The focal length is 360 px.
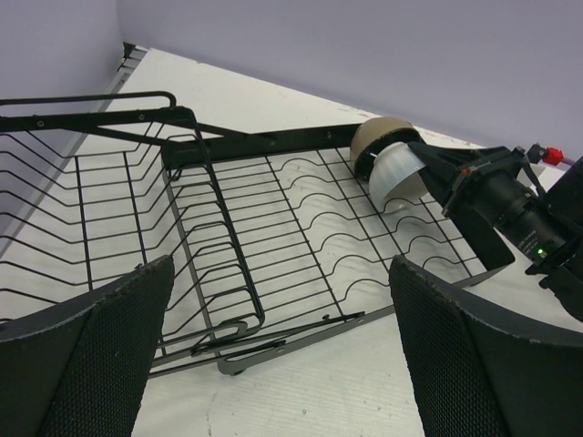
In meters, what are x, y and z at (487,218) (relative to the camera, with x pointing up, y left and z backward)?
(0.004, -0.227, -0.421)

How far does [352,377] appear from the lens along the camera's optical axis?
0.407 metres

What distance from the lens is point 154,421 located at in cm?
33.8

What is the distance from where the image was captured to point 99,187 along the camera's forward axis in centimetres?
46.6

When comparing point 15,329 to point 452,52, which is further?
point 452,52

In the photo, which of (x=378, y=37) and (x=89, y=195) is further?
(x=378, y=37)

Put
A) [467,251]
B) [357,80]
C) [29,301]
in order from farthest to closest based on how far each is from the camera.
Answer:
[357,80] > [467,251] > [29,301]

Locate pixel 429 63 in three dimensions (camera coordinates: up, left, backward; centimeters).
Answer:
(28.5, -23.8, -63.4)

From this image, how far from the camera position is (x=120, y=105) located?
565 mm

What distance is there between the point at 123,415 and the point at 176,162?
0.417 m

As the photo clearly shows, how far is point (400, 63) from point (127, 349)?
66.9 cm

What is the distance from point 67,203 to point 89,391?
0.427 m

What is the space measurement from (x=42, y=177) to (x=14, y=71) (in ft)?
0.412

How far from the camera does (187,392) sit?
35.9 cm

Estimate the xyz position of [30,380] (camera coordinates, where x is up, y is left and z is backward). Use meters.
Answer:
(-0.033, 0.055, -0.072)

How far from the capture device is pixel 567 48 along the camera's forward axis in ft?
1.929

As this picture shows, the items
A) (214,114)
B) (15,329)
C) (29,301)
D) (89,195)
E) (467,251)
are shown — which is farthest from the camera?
(214,114)

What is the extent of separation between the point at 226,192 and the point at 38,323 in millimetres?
428

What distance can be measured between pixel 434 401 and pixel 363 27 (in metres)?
0.632

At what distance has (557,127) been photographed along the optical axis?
70.6cm

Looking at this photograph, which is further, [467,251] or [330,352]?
[467,251]

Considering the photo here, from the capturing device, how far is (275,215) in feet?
1.639

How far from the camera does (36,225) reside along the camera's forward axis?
0.417m
